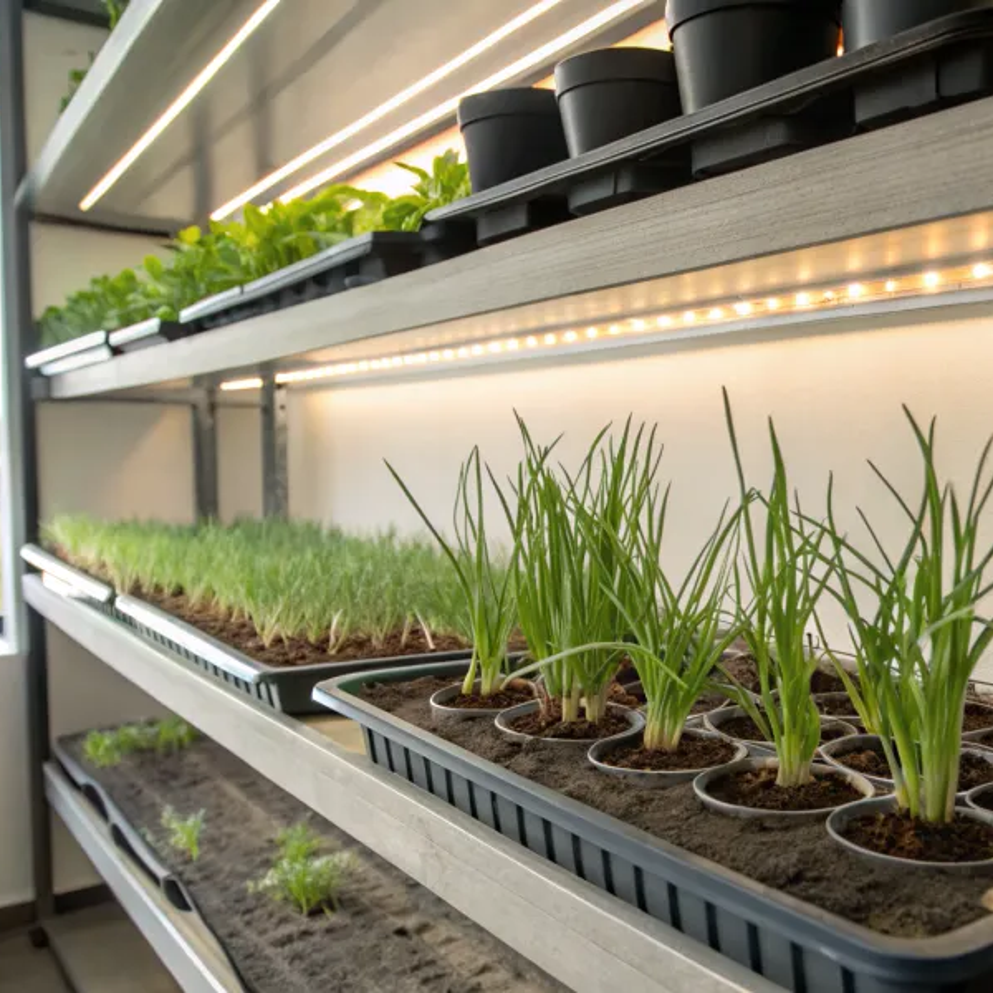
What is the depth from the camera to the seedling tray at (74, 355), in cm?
208.5
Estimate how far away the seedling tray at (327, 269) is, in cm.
106.4
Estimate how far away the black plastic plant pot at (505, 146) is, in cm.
97.4
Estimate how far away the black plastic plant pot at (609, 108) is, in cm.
80.3
